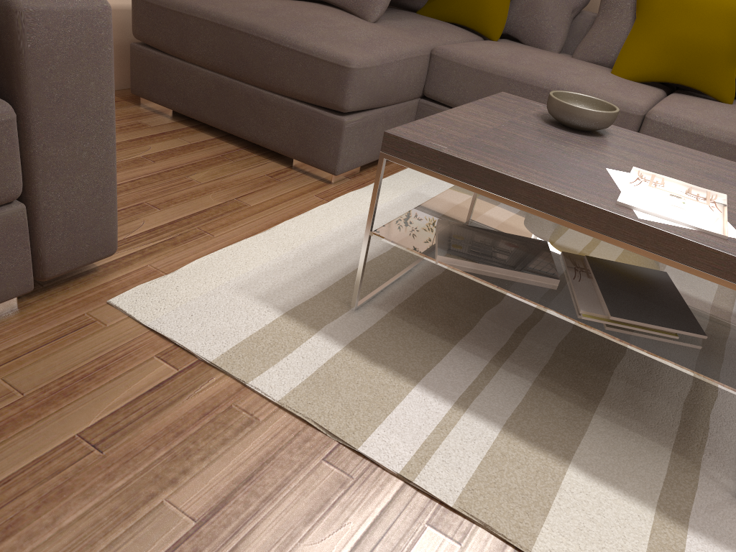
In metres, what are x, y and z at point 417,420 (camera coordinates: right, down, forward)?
(0.12, 0.35, 1.53)

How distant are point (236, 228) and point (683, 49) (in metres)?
2.16

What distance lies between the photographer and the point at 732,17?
2819mm

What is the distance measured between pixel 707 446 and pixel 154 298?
1519mm

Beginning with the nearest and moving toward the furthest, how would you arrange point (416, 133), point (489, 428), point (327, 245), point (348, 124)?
point (489, 428) < point (416, 133) < point (327, 245) < point (348, 124)

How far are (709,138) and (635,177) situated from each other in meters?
1.10

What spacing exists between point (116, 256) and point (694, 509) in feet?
5.57

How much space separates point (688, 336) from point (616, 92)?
1.48 meters

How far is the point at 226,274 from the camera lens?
6.42ft

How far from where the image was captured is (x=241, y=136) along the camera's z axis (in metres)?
2.89

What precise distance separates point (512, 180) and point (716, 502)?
879 mm

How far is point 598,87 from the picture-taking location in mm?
2718

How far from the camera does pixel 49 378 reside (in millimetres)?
1454

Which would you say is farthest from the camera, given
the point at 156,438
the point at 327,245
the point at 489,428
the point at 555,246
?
the point at 327,245

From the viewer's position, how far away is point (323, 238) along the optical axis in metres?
2.27

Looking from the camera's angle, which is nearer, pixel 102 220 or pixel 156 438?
pixel 156 438

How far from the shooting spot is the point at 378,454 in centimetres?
142

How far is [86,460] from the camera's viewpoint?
1.28 metres

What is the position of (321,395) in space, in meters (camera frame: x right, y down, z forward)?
(-0.11, 0.29, 1.55)

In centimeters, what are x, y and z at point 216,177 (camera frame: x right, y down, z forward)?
(-62, -40, 259)

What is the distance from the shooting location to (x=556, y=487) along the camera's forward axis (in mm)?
1423

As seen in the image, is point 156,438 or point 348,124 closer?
point 156,438

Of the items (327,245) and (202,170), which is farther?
(202,170)
